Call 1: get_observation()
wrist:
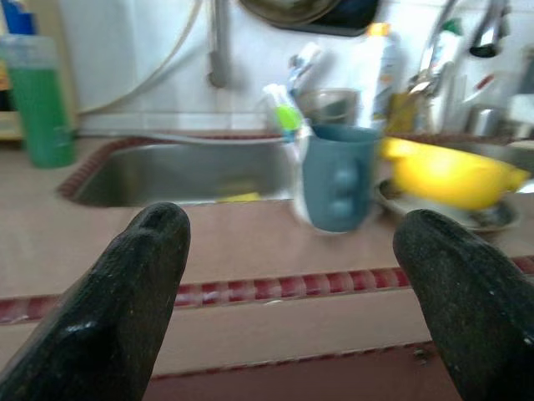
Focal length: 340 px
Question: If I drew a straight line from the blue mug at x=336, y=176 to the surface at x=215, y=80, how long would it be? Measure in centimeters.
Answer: Roughly 45.0 cm.

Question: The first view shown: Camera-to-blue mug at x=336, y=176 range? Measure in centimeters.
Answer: Roughly 29.1 cm.

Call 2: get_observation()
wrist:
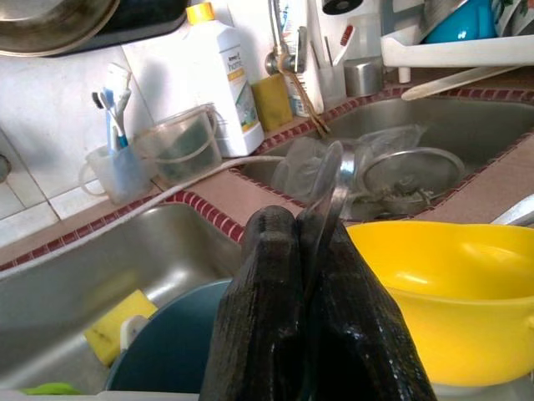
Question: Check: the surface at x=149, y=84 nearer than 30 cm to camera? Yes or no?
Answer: No.

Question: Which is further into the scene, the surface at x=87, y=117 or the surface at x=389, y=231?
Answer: The surface at x=87, y=117.

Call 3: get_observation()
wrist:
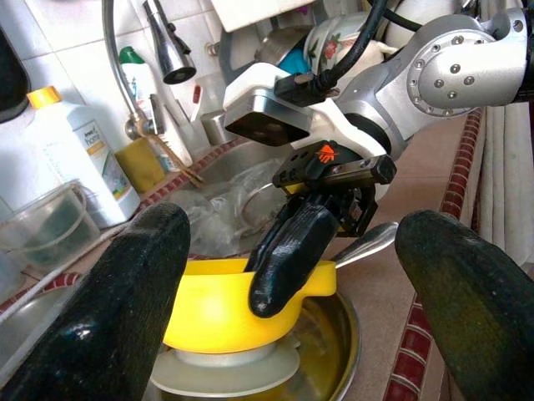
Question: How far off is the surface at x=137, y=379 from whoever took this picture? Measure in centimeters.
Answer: Roughly 6.6 cm.

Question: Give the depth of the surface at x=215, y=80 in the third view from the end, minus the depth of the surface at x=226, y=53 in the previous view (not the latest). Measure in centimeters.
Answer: 16.1 cm.

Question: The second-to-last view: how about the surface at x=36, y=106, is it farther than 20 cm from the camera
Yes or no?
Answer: Yes.

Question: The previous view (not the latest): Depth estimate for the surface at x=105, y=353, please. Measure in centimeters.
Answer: Roughly 44.3 cm.

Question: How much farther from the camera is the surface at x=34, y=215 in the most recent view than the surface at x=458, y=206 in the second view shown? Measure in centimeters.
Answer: 14.1 cm.

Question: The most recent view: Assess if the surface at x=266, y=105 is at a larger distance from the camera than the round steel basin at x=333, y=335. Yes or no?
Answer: No.

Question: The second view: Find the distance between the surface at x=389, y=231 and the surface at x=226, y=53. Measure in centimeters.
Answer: Roughly 38.4 cm.

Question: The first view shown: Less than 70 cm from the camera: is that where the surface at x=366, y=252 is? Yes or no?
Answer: Yes.

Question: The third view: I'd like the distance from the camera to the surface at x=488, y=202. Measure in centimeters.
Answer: Roughly 80.3 cm.

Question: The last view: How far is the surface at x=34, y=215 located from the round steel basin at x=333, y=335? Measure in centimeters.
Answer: Roughly 42.7 cm.

